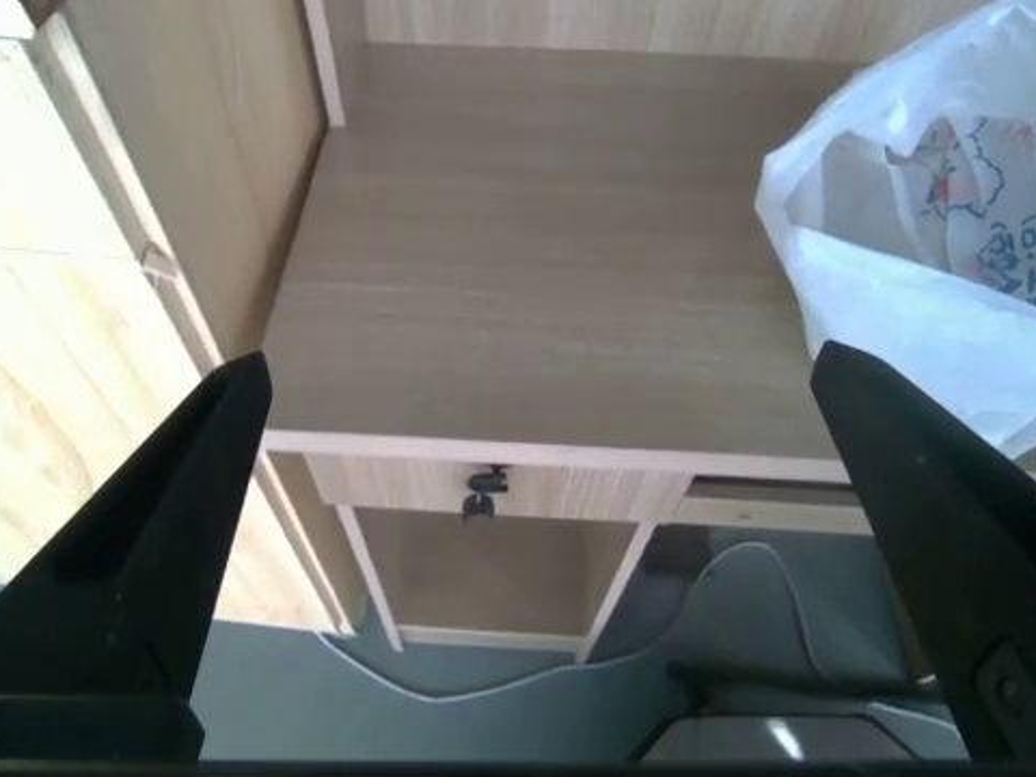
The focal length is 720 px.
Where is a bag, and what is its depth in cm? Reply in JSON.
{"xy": [970, 203], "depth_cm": 57.3}
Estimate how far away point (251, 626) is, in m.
1.120
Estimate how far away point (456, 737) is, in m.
1.029
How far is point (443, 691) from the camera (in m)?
1.064
